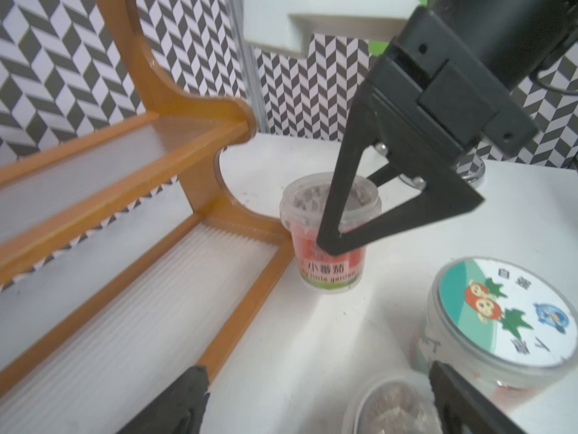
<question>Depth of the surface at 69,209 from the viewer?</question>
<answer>0.146 m</answer>
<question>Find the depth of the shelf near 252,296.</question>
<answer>0.263 m</answer>
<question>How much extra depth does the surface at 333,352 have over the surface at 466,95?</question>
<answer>0.129 m</answer>
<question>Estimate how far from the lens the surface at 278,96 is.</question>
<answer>0.661 m</answer>
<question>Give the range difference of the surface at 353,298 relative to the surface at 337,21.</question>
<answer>0.135 m</answer>
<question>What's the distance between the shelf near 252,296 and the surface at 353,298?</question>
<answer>0.111 m</answer>
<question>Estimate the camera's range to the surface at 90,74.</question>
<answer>0.416 m</answer>
